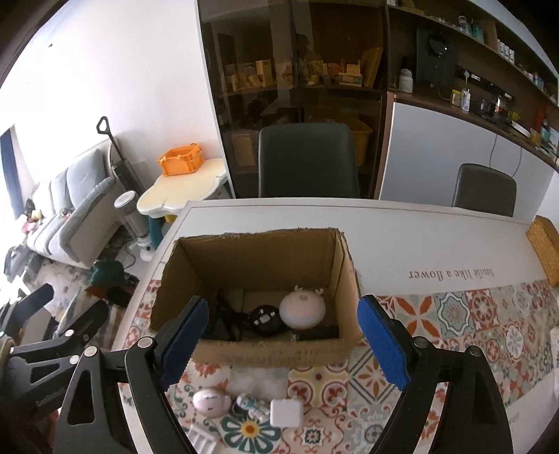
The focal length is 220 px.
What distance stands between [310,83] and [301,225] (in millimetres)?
758

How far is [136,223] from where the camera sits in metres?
1.30

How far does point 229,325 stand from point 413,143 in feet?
3.34

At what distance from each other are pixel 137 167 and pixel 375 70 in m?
1.95

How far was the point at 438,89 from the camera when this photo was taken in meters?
0.78

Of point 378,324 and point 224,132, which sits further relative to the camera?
point 224,132

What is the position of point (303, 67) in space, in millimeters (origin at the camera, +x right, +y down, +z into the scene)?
(96, -815, 768)

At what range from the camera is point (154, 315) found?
0.685 feet

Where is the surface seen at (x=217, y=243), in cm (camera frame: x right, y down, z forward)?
(-9.1, 0.4, 29.2)

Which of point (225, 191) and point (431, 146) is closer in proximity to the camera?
point (431, 146)

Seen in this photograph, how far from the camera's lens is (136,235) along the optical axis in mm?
1382

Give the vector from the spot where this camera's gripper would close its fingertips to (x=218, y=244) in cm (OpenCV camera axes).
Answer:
(-9.1, -3.1, 16.4)

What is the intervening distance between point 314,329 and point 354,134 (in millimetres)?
1027

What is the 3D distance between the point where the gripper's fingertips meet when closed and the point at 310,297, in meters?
0.21

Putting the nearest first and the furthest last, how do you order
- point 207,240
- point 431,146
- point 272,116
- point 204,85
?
1. point 207,240
2. point 431,146
3. point 272,116
4. point 204,85

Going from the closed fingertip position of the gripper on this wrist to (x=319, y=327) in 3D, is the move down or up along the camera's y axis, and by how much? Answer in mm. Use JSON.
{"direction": "down", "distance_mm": 100}

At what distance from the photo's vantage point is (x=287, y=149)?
30.95 inches

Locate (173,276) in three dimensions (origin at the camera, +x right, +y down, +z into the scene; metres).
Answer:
(-0.150, 0.048, 0.264)

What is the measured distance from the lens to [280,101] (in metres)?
0.93

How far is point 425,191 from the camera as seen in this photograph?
37.26 inches

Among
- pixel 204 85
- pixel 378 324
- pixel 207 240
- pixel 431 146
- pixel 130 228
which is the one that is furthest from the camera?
pixel 130 228

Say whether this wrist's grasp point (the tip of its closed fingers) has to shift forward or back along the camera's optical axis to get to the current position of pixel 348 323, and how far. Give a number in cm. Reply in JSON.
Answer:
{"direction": "forward", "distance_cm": 12.1}

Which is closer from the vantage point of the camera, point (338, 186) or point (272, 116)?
point (338, 186)

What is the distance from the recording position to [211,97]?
2.783 ft

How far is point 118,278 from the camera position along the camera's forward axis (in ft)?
1.37

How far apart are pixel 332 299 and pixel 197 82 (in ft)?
4.91

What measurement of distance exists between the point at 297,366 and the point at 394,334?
0.877 ft
